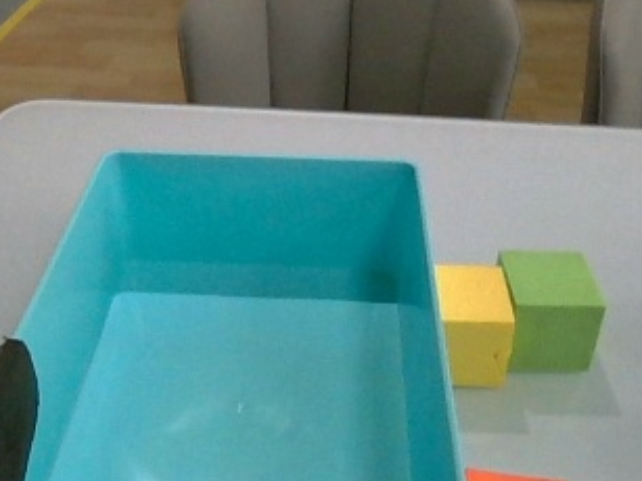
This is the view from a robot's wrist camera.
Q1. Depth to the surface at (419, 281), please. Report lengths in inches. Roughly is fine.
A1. I'd say 22 inches.

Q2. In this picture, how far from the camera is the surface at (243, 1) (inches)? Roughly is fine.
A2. Somewhere near 41 inches.

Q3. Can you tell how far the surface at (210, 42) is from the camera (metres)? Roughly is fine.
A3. 1.05 metres, roughly.

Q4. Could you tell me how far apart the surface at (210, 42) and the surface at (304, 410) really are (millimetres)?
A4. Somewhere around 629 millimetres.

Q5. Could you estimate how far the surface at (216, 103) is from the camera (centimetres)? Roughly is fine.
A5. The depth is 110 centimetres.

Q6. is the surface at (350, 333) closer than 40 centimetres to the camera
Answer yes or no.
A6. no

